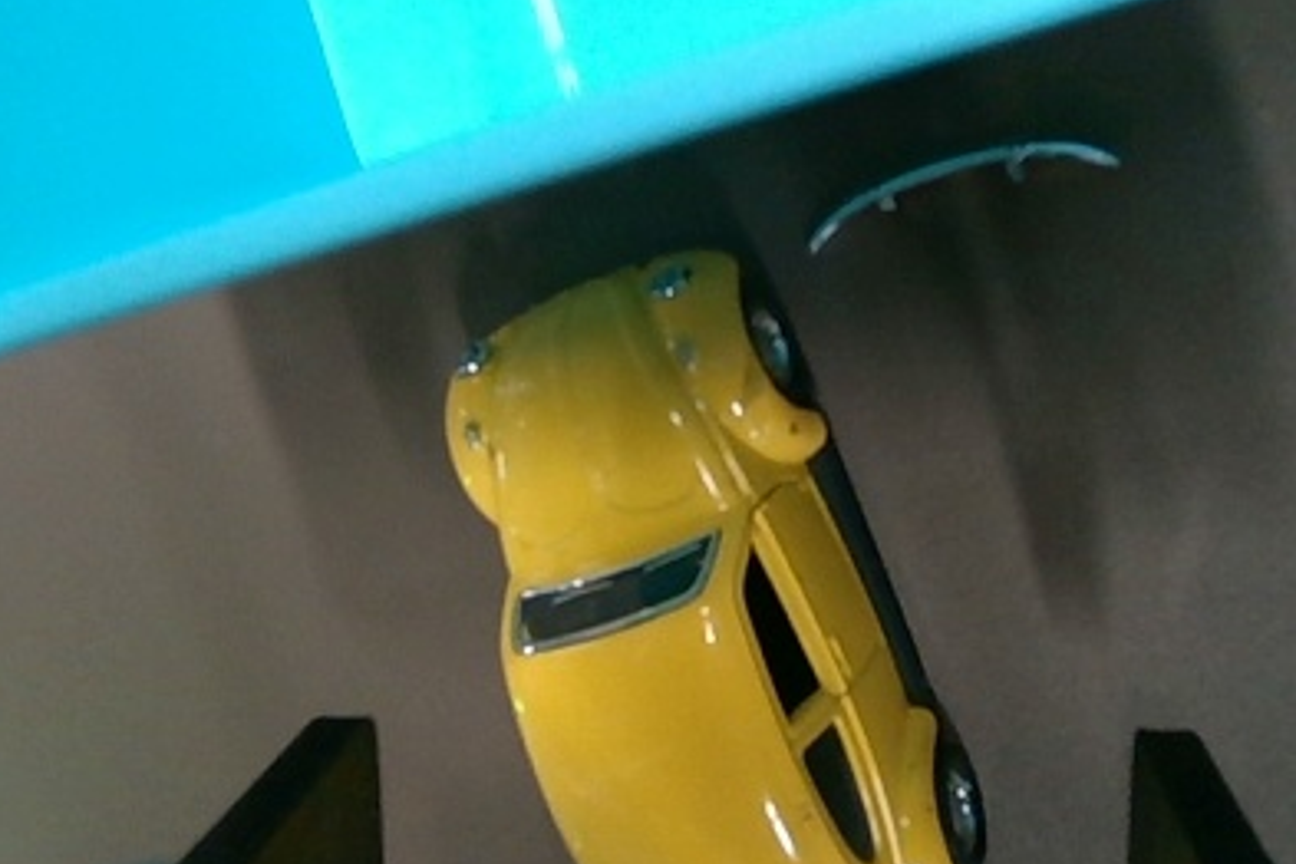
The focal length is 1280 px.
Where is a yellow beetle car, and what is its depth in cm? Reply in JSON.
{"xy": [750, 763], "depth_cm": 15.4}
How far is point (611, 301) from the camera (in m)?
0.169
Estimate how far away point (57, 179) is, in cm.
13.9
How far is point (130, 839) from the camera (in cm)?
22.7
